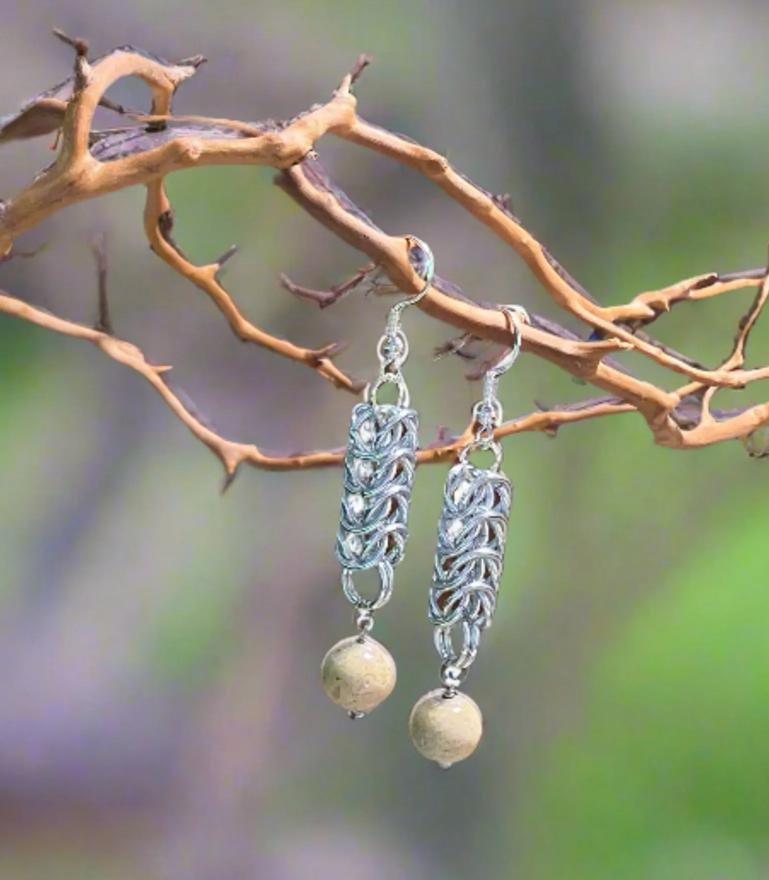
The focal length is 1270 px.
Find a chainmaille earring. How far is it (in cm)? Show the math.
Location: (376, 511)
Edge pixels: (352, 715), (412, 237)
Size in pixels = √((412 - 352)² + (715 - 237)²) = 482 px
Actual size ≈ 5.7 cm
Distance = focal length · actual size / size in pixels = 1270 · 5.7 / 482 = 15.0 cm
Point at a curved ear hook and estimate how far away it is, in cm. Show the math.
Location: (506, 360)
Edge pixels: (488, 405), (522, 305)
Size in pixels = √((522 - 488)² + (405 - 305)²) = 106 px
Actual size ≈ 1.2 cm
Distance = focal length · actual size / size in pixels = 1270 · 1.2 / 106 = 14.4 cm
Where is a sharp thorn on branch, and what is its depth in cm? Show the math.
Location: (101, 285)
Edge pixels: (98, 234), (105, 332)
Size in pixels = √((105 - 98)² + (332 - 234)²) = 98 px
Actual size ≈ 1.4 cm
Distance = focal length · actual size / size in pixels = 1270 · 1.4 / 98 = 18.1 cm
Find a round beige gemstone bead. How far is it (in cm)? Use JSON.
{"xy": [358, 674], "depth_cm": 15.0}
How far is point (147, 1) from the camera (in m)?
0.17
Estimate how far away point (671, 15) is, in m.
0.18
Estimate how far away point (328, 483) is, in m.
0.20
